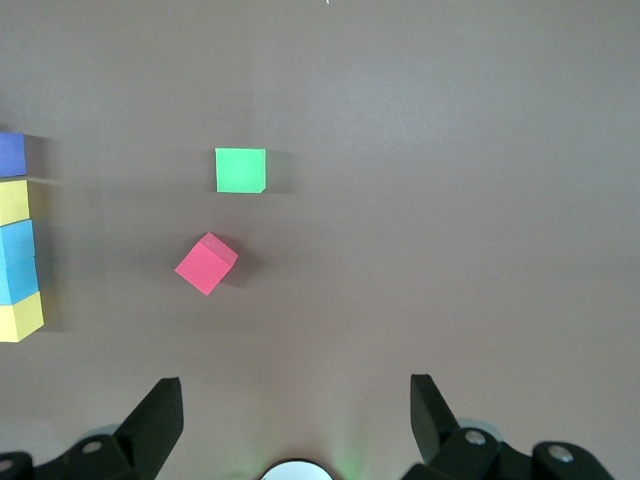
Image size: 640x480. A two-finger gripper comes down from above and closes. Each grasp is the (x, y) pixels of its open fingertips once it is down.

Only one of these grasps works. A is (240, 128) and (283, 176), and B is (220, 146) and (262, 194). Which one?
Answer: B

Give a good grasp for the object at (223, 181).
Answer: [[214, 168], [271, 169]]

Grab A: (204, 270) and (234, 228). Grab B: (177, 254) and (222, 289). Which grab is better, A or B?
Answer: B

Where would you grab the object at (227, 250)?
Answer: [[187, 245], [229, 278]]

